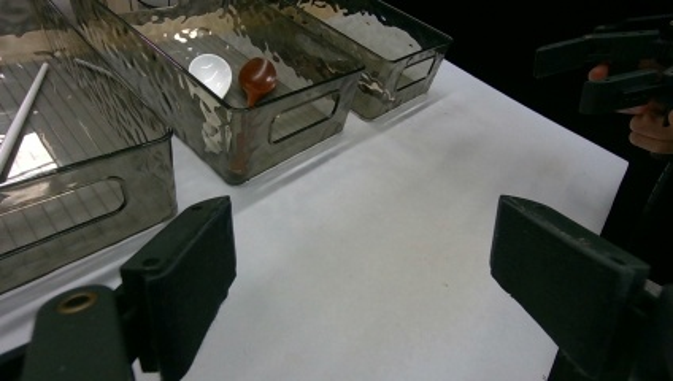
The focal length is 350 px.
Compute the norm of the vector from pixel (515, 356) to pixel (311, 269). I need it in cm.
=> 15.8
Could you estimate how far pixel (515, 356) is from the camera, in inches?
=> 9.6
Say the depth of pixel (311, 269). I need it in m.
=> 0.253
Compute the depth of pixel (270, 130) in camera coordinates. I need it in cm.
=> 27.2
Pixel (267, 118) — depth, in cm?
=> 25.7
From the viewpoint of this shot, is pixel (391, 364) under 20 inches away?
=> Yes.
